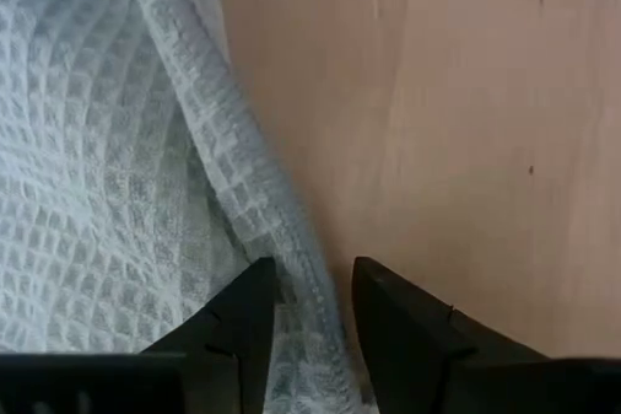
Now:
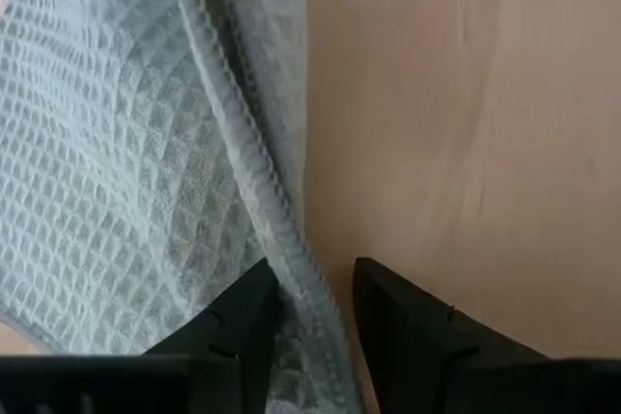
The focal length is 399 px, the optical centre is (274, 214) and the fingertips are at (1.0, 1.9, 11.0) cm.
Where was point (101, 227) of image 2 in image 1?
[36, 224]
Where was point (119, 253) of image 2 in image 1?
[60, 246]
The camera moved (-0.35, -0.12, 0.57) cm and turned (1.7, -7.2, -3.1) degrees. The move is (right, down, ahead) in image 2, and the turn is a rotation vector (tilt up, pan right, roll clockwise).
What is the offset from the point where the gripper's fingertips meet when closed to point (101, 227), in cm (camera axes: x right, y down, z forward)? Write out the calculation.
Same point in image 1: (36, 224)
Lens distortion: small
Corrected for the turn = (36, 224) rotated by (-1.7, 7.2, 3.1) degrees = (99, 224)
Shift in y = 224 - 227 = -3 px, too small to triangulate
Depth ≈ 13.8 cm
Right of the camera = (x - centre x) * depth / focal length = (101 - 274) * 13.8 / 399 = -6.0 cm
Down from the camera = (y - centre y) * depth / focal length = (227 - 214) * 13.8 / 399 = 0.4 cm
From the fingertips = (right, down, depth) - fingertips = (-6.0, 0.4, 13.8) - (1.0, 1.9, 11.0) = (-7.0, -1.5, 2.8) cm
Between the fingers? no
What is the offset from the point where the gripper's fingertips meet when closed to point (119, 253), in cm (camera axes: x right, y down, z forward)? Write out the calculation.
Same point in image 1: (60, 246)
Lens distortion: small
Corrected for the turn = (60, 246) rotated by (-1.7, 7.2, 3.1) degrees = (119, 246)
Shift in y = 246 - 253 = -7 px, too small to triangulate
Depth ≈ 13.3 cm
Right of the camera = (x - centre x) * depth / focal length = (119 - 274) * 13.3 / 399 = -5.2 cm
Down from the camera = (y - centre y) * depth / focal length = (253 - 214) * 13.3 / 399 = 1.3 cm
From the fingertips = (right, down, depth) - fingertips = (-5.2, 1.3, 13.3) - (1.0, 1.9, 11.0) = (-6.2, -0.6, 2.3) cm
Between the fingers? no
